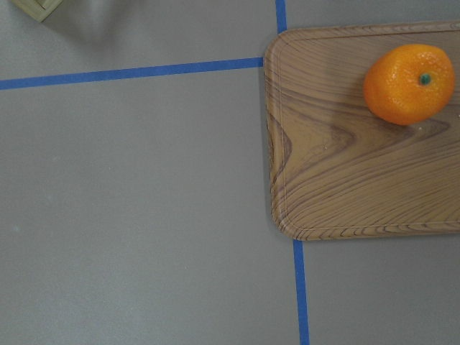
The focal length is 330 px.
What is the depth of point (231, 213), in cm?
35.6
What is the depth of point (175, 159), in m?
0.357
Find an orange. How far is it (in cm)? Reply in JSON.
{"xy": [410, 84], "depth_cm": 28.9}
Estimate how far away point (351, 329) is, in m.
0.355
